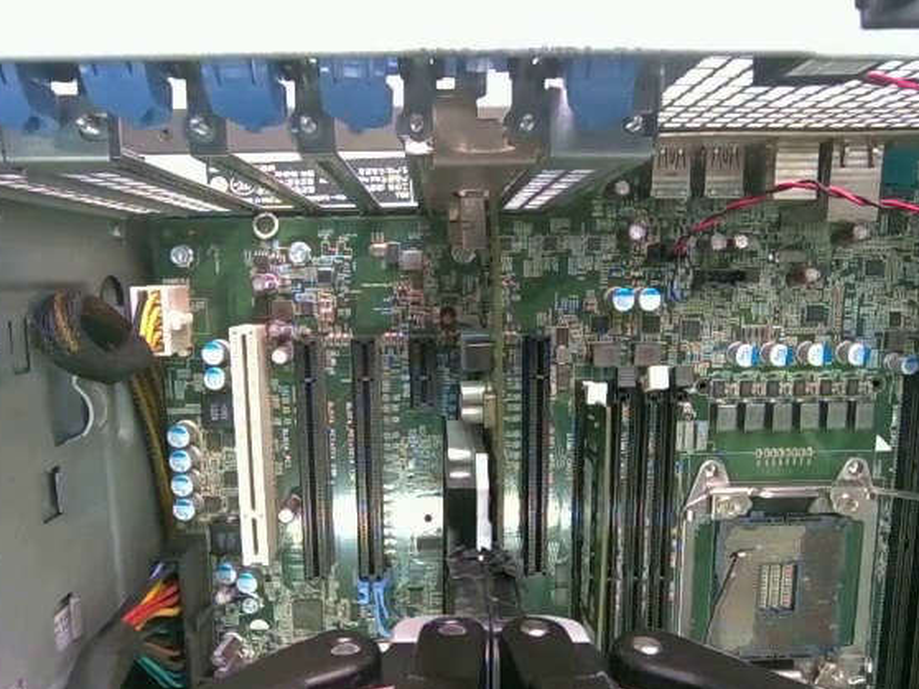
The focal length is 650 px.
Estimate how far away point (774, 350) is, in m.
0.229
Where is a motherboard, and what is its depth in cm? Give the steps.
Location: (685, 399)
Edge pixels: (170, 418), (898, 447)
Apparent span = sqrt((898 - 170)^2 + (447 - 418)^2) = 729 px
Actual span: about 27.2 cm
Depth = focal length * actual span / apparent span = 650 * 27.2 / 729 = 24.3 cm
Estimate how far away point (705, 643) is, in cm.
25.2
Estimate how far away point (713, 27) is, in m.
0.080
